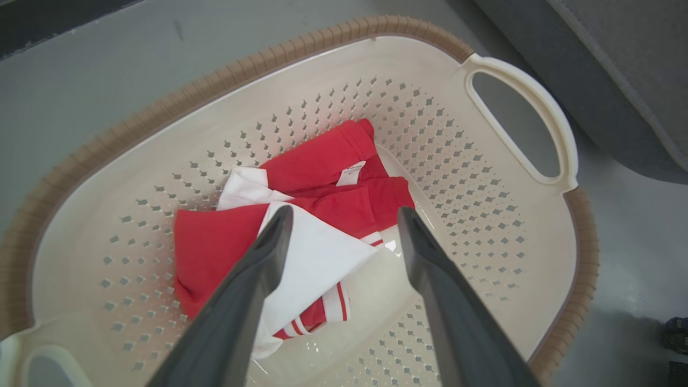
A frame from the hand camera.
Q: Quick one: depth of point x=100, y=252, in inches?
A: 6.4 in
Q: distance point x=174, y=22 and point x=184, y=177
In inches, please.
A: 10.2 in
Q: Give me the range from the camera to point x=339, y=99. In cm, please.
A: 23.5 cm
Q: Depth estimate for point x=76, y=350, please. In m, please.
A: 0.126 m
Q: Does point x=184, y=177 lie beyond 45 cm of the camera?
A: no
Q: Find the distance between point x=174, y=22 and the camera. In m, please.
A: 0.318 m
